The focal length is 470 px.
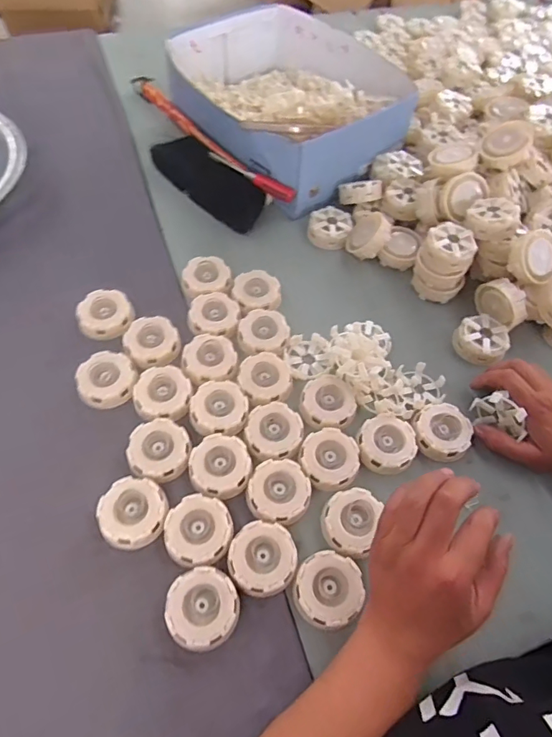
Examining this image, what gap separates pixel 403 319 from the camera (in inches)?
24.46

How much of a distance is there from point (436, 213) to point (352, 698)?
0.553 meters

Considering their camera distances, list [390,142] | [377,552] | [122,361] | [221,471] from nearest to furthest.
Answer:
[377,552], [221,471], [122,361], [390,142]

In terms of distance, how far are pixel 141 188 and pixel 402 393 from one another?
1.563 feet

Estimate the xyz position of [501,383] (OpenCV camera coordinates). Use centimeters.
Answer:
(24.2, 1.6, 50.7)

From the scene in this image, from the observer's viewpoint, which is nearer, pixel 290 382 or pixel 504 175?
pixel 290 382

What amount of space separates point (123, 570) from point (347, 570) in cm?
20.9

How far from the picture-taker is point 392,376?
1.809 ft

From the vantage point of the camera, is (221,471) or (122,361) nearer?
(221,471)

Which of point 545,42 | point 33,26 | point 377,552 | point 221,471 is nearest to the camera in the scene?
point 377,552

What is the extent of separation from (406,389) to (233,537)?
0.255m

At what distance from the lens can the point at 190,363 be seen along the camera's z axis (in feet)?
1.742

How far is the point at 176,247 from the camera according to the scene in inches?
25.86

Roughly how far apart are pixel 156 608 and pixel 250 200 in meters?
0.522

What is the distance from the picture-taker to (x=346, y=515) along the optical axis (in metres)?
0.452

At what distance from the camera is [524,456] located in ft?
1.606

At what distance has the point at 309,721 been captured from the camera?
34.4 centimetres

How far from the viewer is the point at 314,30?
774mm

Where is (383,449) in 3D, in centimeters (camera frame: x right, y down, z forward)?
(11.3, 8.6, 49.7)

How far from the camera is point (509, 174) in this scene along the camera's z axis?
0.618 m

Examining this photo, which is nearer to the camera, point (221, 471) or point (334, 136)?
point (221, 471)

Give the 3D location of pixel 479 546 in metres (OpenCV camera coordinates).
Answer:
(0.149, 0.130, 0.345)

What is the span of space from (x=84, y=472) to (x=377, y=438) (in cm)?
32.4
